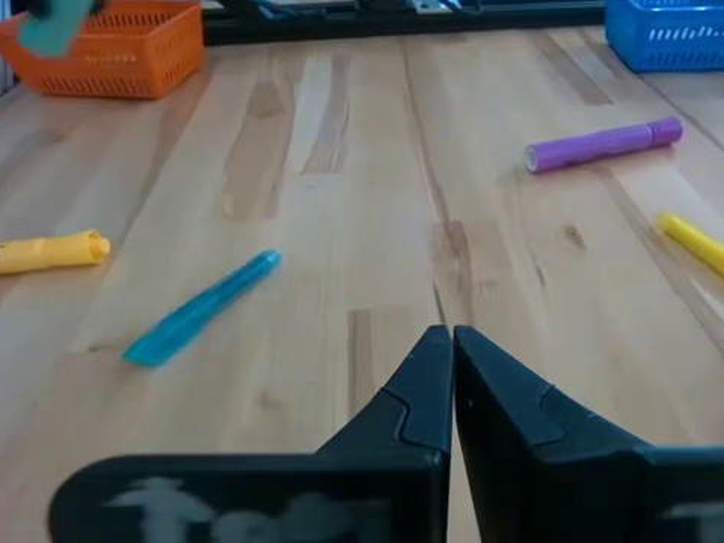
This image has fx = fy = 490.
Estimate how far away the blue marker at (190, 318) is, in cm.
23.3
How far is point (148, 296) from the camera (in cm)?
25.1
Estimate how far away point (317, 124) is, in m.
0.392
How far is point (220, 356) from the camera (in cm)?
22.2
